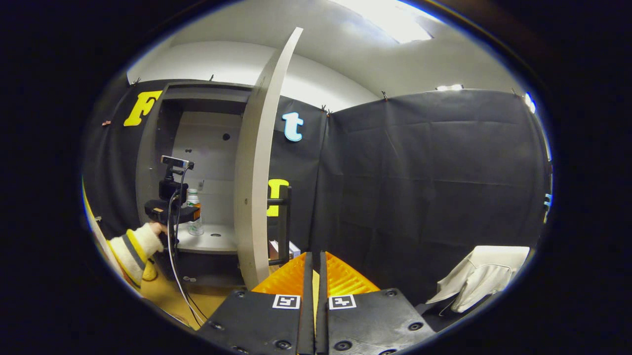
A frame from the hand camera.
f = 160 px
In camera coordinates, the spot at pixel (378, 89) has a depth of 213.4 cm.
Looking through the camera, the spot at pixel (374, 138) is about 101.0 cm away.
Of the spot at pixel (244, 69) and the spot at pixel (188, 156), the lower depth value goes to the spot at pixel (188, 156).
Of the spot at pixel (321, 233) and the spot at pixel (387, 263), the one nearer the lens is the spot at pixel (387, 263).
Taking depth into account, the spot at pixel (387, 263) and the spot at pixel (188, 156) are 130.3 cm apart.
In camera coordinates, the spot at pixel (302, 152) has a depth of 124.7 cm.
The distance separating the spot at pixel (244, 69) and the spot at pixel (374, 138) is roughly 144.6 cm.
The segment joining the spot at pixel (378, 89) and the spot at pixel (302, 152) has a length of 209.8 cm.
